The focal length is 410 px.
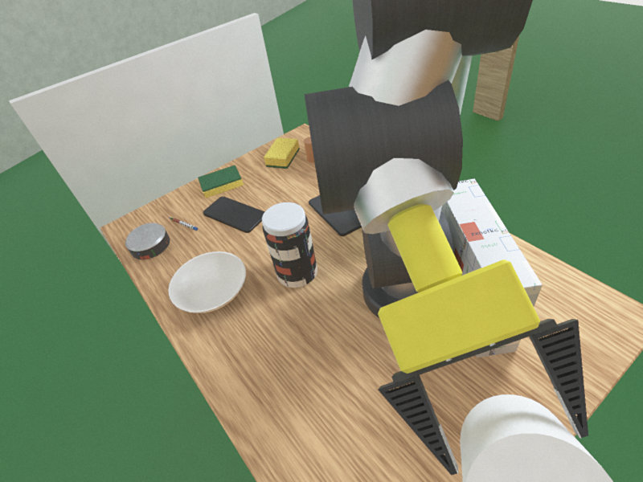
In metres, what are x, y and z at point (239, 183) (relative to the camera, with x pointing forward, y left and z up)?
(1.003, 0.199, 0.140)

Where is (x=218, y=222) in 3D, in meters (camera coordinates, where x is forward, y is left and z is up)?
(0.922, 0.232, 0.041)

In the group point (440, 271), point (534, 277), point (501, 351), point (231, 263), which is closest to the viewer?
point (440, 271)

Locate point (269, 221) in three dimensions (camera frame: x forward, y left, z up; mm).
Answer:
(676, 85, 32)

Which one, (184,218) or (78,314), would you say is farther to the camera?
(78,314)

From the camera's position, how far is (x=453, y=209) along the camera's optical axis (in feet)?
2.047

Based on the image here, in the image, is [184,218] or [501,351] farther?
[184,218]

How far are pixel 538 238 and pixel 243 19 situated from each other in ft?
5.338

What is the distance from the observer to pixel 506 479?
0.853 ft

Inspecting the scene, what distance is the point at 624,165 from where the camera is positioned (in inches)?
88.90

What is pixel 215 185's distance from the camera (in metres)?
0.984

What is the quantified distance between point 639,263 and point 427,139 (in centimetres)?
196.8

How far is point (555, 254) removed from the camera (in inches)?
74.17

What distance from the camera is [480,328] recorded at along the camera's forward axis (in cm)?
30.3

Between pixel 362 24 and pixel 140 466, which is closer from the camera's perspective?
pixel 362 24

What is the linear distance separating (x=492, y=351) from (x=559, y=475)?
375 mm

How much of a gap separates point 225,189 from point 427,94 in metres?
0.741

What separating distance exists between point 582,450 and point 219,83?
44.88 inches

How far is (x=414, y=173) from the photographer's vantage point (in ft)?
1.068

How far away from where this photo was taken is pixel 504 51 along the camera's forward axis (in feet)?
8.036

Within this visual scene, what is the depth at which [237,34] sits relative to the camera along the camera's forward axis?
110.1 cm

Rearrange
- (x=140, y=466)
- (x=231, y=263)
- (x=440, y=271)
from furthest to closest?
(x=140, y=466) > (x=231, y=263) > (x=440, y=271)

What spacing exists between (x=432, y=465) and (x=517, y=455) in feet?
1.001
